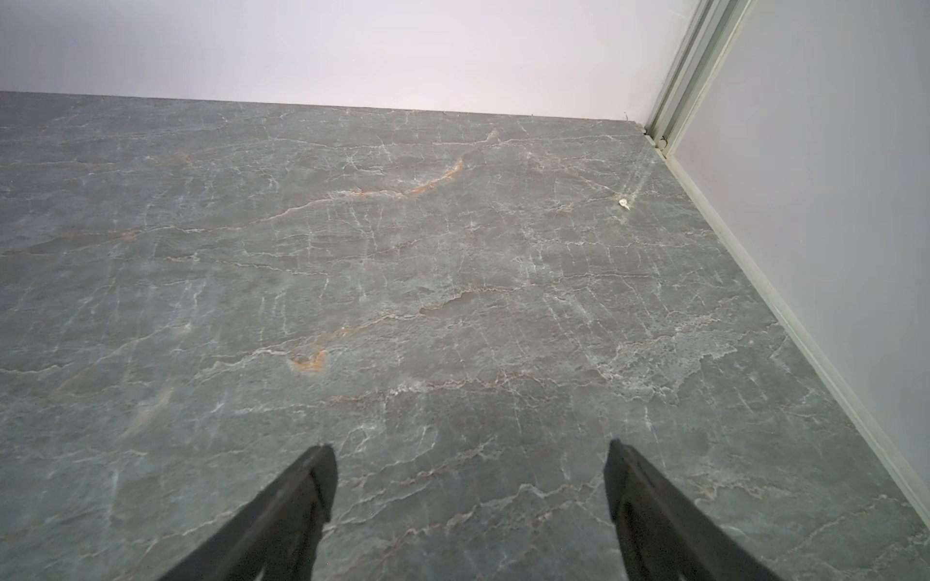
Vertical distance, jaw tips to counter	6.9 cm
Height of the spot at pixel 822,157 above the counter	5.6 cm
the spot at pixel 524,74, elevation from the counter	4.4 cm
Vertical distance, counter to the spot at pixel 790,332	0.0 cm
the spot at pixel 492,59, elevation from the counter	5.6 cm
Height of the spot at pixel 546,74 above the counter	4.4 cm
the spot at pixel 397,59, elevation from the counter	5.3 cm
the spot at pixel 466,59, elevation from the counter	5.5 cm
